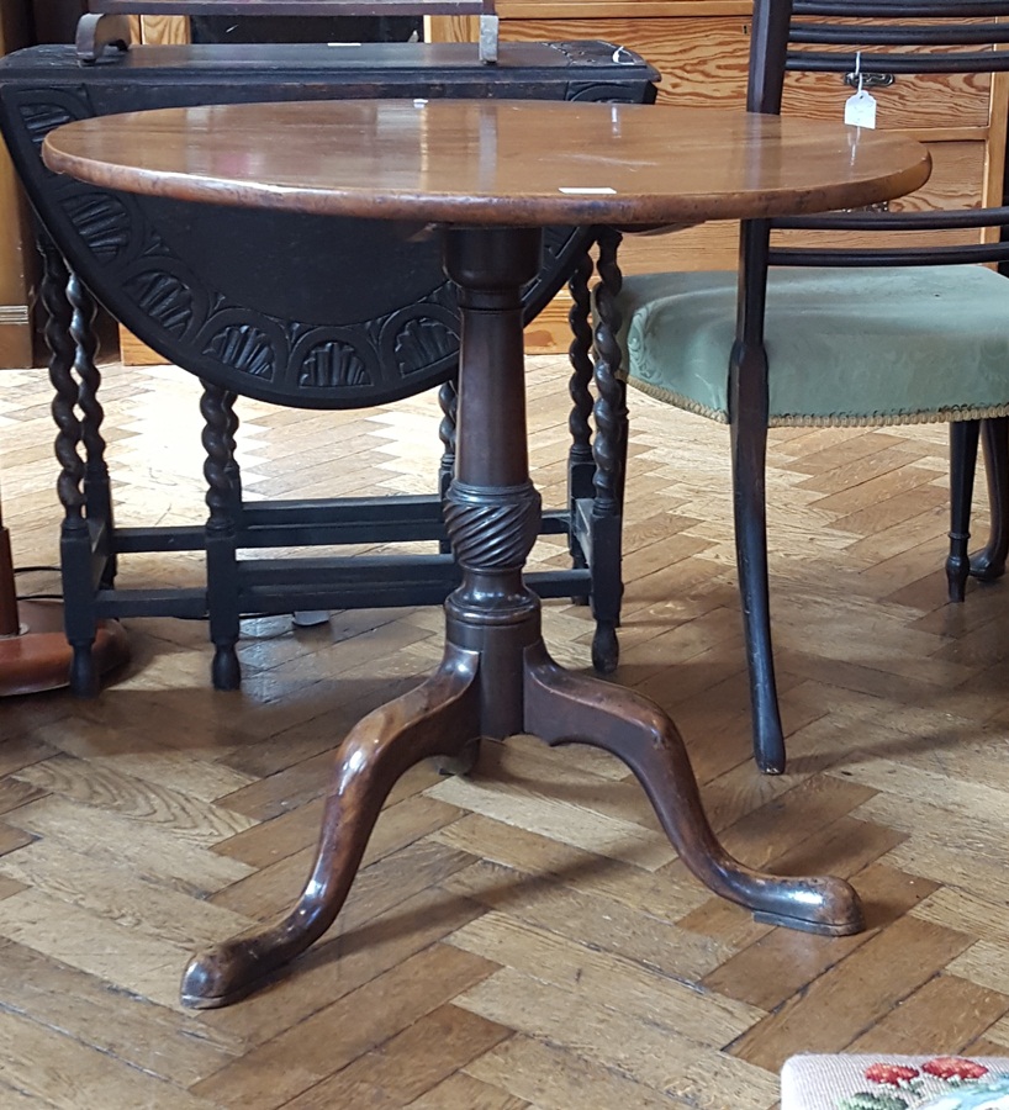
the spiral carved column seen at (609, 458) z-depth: 2.87 metres.
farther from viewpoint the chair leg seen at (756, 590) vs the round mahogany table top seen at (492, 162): The chair leg.
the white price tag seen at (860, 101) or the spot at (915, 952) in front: The spot at (915, 952).
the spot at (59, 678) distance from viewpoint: 2.85 metres.
